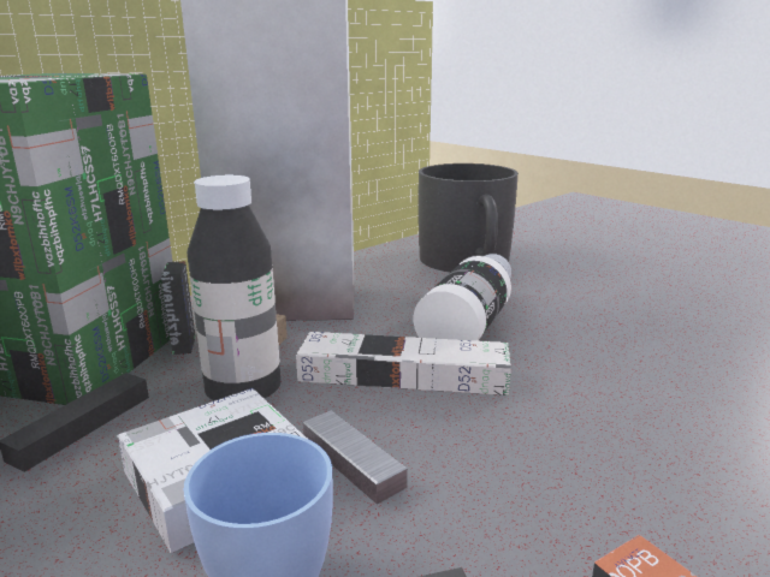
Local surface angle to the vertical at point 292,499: 10°
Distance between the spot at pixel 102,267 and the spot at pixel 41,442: 11 cm
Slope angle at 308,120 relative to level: 90°
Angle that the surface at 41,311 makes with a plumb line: 0°
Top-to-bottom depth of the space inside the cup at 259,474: 5 cm
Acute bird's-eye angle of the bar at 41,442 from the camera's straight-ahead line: 28°
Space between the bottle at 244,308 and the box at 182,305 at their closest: 4 cm
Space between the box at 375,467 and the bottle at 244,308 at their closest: 5 cm
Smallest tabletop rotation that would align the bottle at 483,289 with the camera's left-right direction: 65°
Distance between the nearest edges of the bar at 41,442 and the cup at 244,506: 13 cm
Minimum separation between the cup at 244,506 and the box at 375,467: 4 cm
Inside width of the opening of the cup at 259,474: 5 cm
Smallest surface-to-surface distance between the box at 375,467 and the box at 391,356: 5 cm
